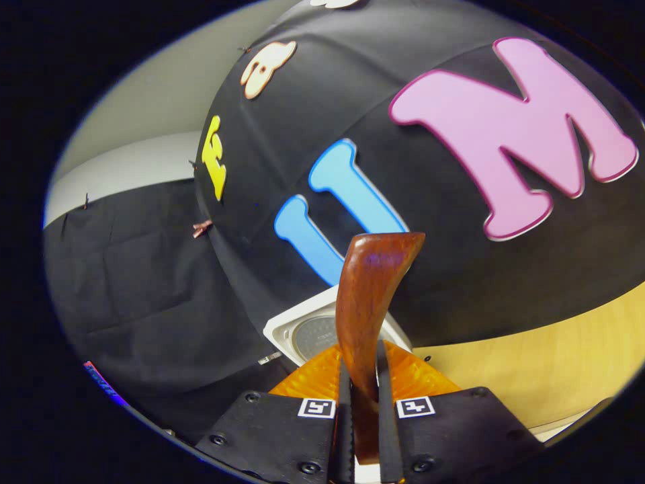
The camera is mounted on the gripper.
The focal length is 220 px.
Query: Relative to the camera, is the surface at x=303, y=267 nearer than the surface at x=347, y=183?
Result: Nope.
Query: Relative to the camera, is the surface at x=443, y=304 nearer than the surface at x=422, y=177?
Result: Nope.
Query: Relative to the camera, is the surface at x=500, y=375 nearer than the surface at x=449, y=372?
Result: Yep.
Query: Is the surface at x=471, y=332 in excess of 20 centimeters from the lens?
Result: Yep.
Query: Please give distance of the surface at x=443, y=304 from the surface at x=471, y=332. (in cm) No need to be exact. Tell me briefly.
Result: The estimated distance from the surface at x=471, y=332 to the surface at x=443, y=304 is 12 centimeters.
Query: I'm wondering how far the surface at x=500, y=375 is from the surface at x=303, y=267. (in cm) No need to be exact. Tell me briefly.
Result: The distance separating the surface at x=303, y=267 and the surface at x=500, y=375 is roughly 57 centimeters.
